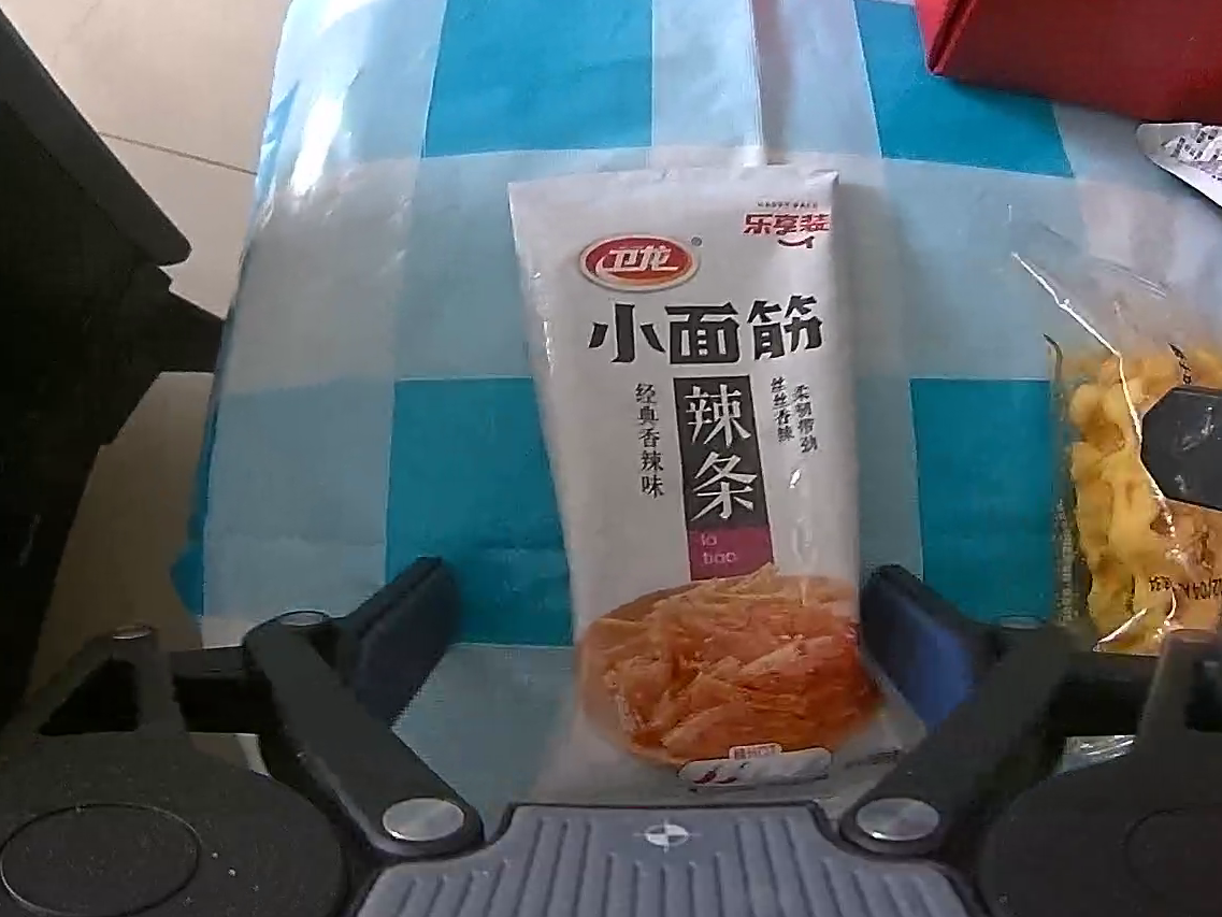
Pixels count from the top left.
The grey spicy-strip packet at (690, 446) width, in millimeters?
Best guess: 60 millimeters.
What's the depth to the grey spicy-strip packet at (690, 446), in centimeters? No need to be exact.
16 centimeters from the camera.
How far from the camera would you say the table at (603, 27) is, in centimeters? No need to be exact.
I'd say 19 centimeters.
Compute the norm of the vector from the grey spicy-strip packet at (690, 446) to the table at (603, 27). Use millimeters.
It's about 115 millimeters.
